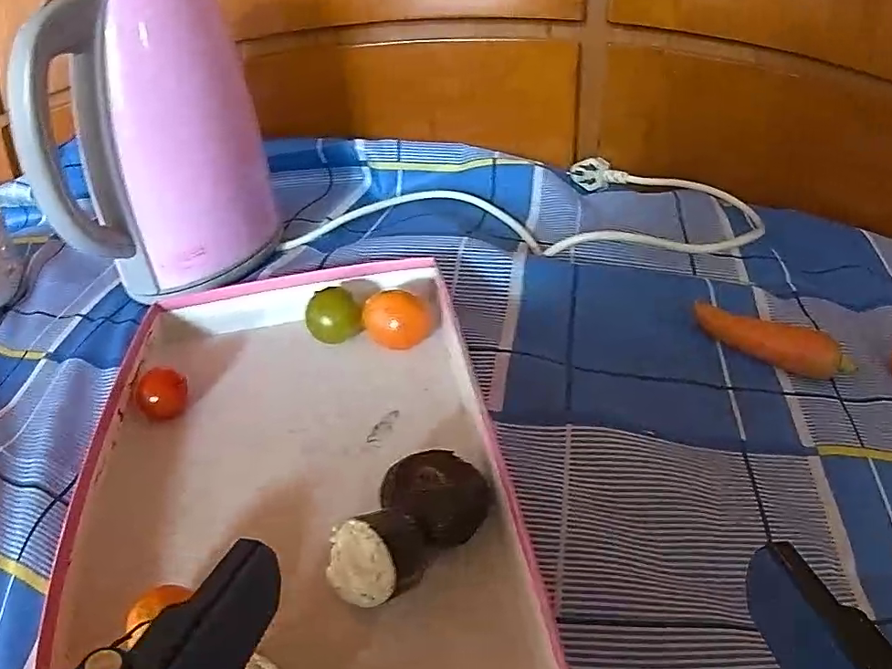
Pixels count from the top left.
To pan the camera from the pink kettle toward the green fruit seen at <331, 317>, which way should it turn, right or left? right
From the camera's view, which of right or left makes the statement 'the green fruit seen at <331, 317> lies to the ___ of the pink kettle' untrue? left
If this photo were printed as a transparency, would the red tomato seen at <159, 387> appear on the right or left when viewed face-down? right
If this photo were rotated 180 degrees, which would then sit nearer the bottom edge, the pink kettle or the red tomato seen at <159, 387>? the pink kettle
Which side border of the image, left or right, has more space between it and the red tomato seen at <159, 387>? right
